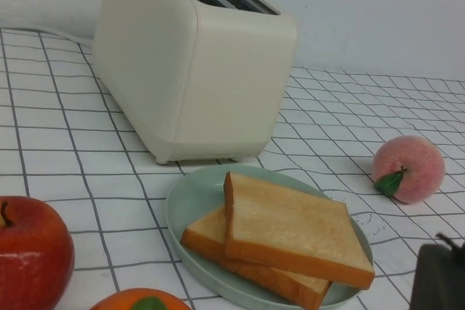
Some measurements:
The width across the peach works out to 7.6 cm.
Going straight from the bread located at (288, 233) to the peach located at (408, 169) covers 22.0 cm.
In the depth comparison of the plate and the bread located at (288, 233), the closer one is the bread.
